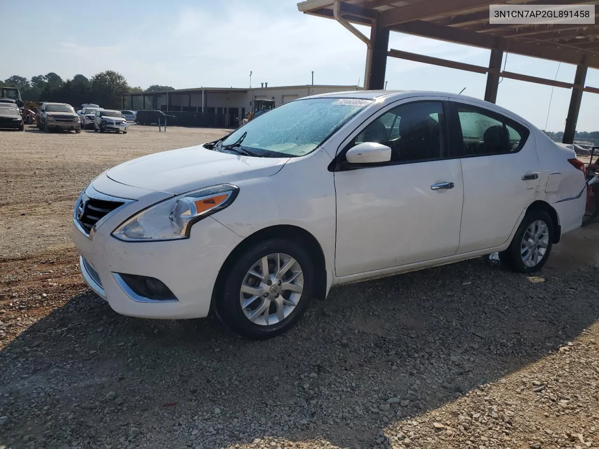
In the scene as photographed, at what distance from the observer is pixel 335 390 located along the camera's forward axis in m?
2.93

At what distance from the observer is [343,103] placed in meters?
4.11

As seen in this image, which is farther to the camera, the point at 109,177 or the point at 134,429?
the point at 109,177

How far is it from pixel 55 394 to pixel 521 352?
3105 mm

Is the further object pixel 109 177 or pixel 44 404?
pixel 109 177

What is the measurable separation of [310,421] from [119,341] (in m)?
1.52

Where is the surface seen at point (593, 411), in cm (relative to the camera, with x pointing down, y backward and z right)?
(111, -283, 174)

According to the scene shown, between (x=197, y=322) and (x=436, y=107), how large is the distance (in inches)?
107

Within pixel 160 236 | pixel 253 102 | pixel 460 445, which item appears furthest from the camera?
pixel 253 102

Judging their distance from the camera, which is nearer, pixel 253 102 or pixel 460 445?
pixel 460 445

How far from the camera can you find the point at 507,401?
9.46ft

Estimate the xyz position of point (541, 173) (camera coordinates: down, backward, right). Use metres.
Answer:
(-0.51, -4.79, 2.42)

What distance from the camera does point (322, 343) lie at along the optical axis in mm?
3475

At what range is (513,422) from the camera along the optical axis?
8.84 ft

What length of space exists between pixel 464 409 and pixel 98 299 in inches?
114

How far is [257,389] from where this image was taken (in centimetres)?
291

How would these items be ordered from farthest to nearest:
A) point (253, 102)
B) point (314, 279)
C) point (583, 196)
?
point (253, 102) > point (583, 196) > point (314, 279)

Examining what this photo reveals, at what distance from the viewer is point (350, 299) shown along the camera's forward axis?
167 inches

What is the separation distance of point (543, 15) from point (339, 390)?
7.03m

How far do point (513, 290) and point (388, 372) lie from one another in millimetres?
2146

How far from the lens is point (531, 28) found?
27.5 feet

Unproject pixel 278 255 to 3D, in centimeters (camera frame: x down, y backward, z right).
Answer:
(21, -329, -14)

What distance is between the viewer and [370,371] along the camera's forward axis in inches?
124
